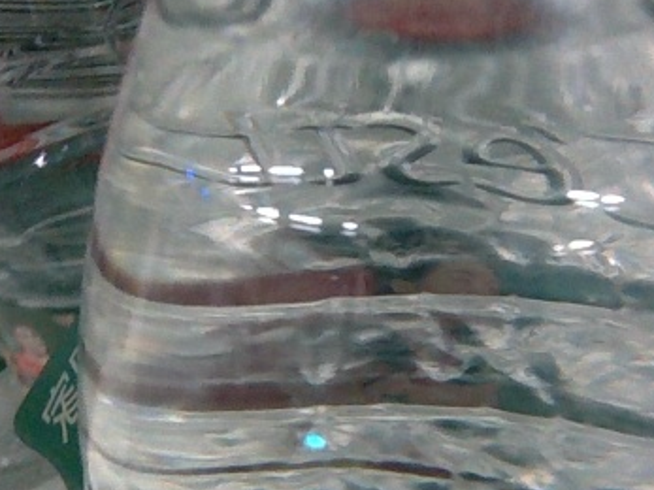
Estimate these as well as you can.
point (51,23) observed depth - 5.0 in
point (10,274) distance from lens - 5.8 in
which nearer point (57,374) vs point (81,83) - point (57,374)
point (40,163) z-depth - 5.4 in
